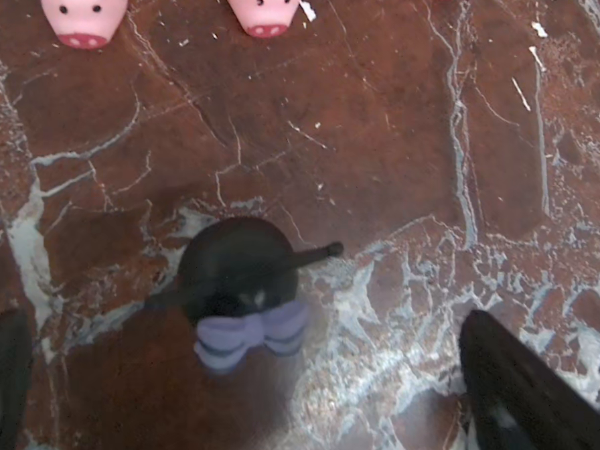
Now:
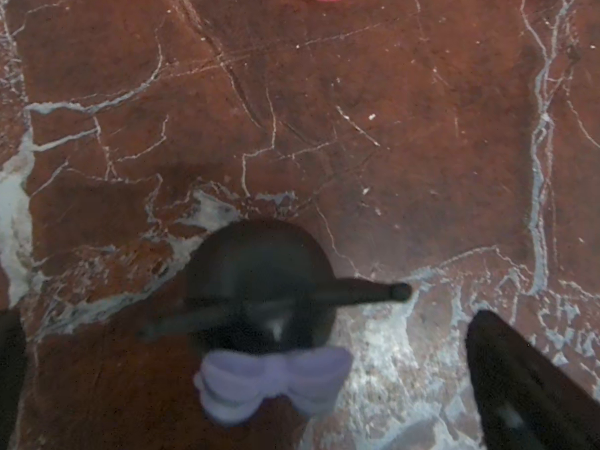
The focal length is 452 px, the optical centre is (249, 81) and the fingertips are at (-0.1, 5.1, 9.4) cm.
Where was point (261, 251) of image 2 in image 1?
[234, 242]
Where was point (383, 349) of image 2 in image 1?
[350, 314]
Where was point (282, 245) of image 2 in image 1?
[250, 234]
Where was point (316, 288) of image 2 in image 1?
[278, 260]
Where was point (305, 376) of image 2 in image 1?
[275, 325]
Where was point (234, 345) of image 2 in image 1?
[220, 313]
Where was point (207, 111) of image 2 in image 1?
[181, 141]
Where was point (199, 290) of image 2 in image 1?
[188, 277]
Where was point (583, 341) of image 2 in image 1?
[513, 281]
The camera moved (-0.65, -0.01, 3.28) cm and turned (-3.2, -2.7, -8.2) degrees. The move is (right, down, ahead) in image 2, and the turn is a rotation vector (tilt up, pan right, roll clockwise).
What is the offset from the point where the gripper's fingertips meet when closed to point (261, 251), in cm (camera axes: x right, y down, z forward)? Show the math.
Match in image 1: (234, 242)
Lens distortion: small, but non-square pixels can throw off triangulation
Depth by eye ≈ 9.9 cm
Right of the camera ≈ 0.3 cm
Down from the camera ≈ 3.5 cm
From the fingertips = (right, down, depth) − fingertips = (0.3, 3.5, 9.9) − (-0.1, 5.1, 9.4) = (0.4, -1.6, 0.5) cm
Would the fingertips close on that exact spot? maybe
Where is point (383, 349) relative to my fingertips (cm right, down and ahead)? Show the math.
Match in image 1: (350, 314)
Lens distortion: small
Corrected for the turn = (350, 314) rotated by (3.2, 2.7, 8.2) degrees = (337, 298)
Parallax in y = 298 − 349 = -51 px
Pixels from centre = 298 − 81 = 217 px
Depth = (focal length × move down − pixels from centre × move ahead) / parallax = (452 × (-0.01) − 217 × 3.28) / (-51) = (-4.52 − 711.76) / (-51) = -716.28 / (-51) = 14.0 cm
Right of the camera ≈ 4.2 cm
Down from the camera ≈ 7.7 cm
From the fingertips = (right, down, depth) − fingertips = (4.2, 7.7, 14.0) − (-0.1, 5.1, 9.4) = (4.3, 2.6, 4.6) cm
Would the fingertips close on that exact spot? no
